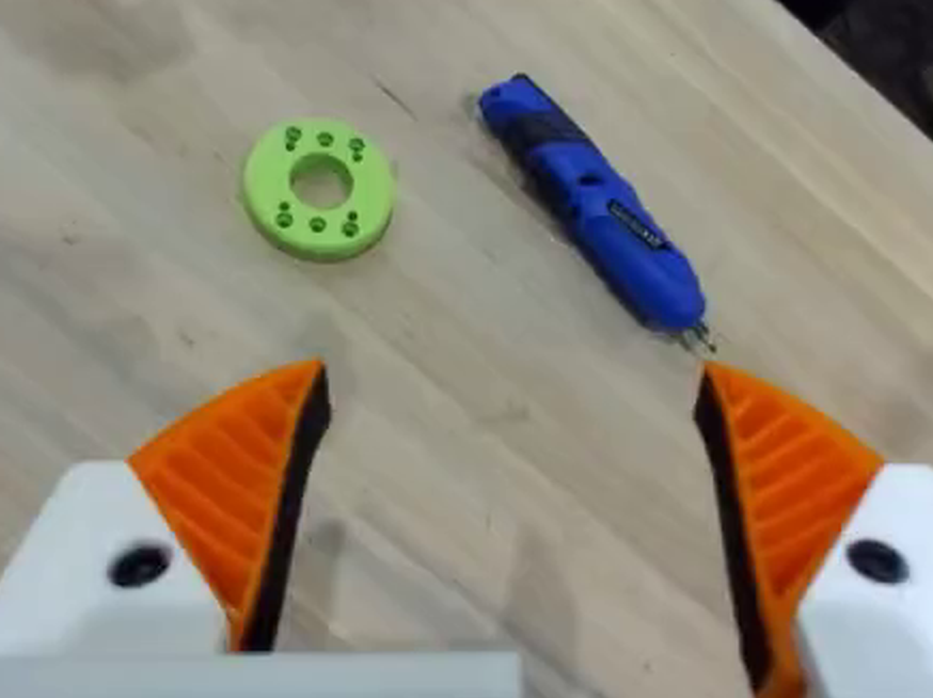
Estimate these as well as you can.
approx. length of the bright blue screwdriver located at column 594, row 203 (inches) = 8.8
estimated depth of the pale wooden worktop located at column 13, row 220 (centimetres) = 43.7
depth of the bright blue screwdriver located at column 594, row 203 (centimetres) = 49.7
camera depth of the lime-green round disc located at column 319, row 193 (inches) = 19.1
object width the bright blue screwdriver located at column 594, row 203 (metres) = 0.052
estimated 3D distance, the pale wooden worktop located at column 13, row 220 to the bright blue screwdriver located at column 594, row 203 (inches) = 13.3
